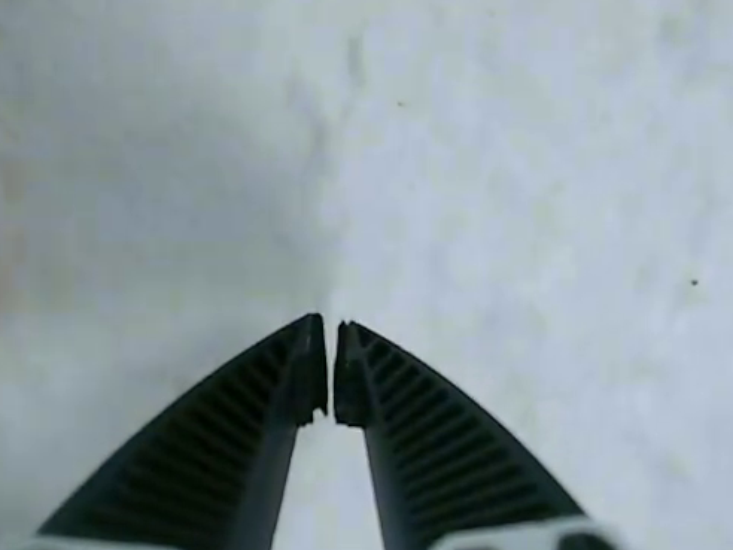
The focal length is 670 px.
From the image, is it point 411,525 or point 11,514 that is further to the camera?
point 11,514

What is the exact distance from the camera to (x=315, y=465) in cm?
14.5

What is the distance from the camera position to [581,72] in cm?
12.9

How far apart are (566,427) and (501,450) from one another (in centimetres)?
5.6

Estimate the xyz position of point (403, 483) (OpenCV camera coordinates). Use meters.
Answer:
(0.005, 0.028, 0.091)

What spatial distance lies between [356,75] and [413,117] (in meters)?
0.01

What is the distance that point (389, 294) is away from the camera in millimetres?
137

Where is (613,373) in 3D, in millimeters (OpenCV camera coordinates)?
(51, 20, 143)

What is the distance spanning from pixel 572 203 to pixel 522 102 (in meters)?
0.02

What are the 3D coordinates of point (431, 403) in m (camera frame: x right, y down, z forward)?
(0.010, 0.020, 0.105)

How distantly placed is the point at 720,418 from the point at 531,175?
6.6 cm

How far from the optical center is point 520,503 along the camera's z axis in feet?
0.28

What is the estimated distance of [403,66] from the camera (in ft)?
0.42

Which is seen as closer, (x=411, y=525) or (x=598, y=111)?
(x=411, y=525)

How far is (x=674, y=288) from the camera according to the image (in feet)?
0.46

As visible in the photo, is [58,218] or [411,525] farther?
[58,218]

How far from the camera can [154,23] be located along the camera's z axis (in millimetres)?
125

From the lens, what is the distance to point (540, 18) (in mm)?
127

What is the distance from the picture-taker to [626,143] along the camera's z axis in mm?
133

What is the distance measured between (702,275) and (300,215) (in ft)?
0.27
